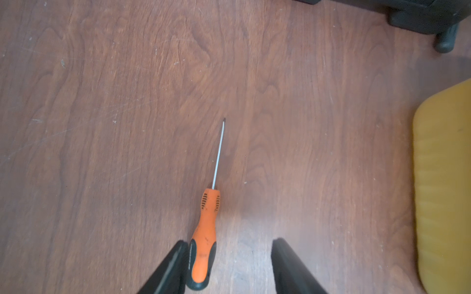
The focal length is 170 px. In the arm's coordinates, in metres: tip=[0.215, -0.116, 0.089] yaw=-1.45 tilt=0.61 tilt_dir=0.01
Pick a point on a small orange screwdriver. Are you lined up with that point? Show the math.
Small orange screwdriver: pixel (206, 229)
Where the gripper would land if lowered vertically: (226, 213)
Offset right in the picture ≈ -0.019 m
Offset up in the picture ≈ -0.010 m
Picture right, in the arm's axes = (cos(yaw), sin(yaw)) = (cos(-1.45), sin(-1.45)) = (0.121, -0.993)
Picture up, in the arm's axes = (-sin(yaw), cos(yaw)) = (0.993, 0.121)
Move = offset right · picture right + offset up · picture up = -0.019 · (0.121, -0.993) + (-0.010) · (0.993, 0.121) = (-0.012, 0.018) m
Target = tip + move = (0.215, -0.116) + (-0.012, 0.018) = (0.203, -0.098) m
Length of the move = √((-0.012)² + 0.018²) = 0.022 m
Lined up (within 0.02 m)? 0.022 ≥ 0.02, so no
